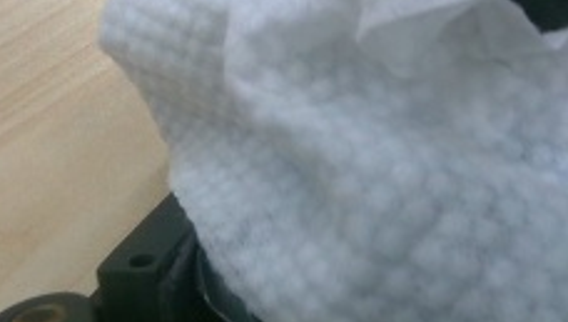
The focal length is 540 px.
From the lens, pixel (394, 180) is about 5.9cm away.
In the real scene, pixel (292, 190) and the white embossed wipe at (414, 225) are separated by 1.9cm, point to point.
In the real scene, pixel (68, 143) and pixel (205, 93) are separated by 5.9cm, point to point.
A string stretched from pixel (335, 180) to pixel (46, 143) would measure 9.0cm.
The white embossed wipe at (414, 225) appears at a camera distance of 5.8cm.
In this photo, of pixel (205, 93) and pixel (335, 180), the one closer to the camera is pixel (335, 180).
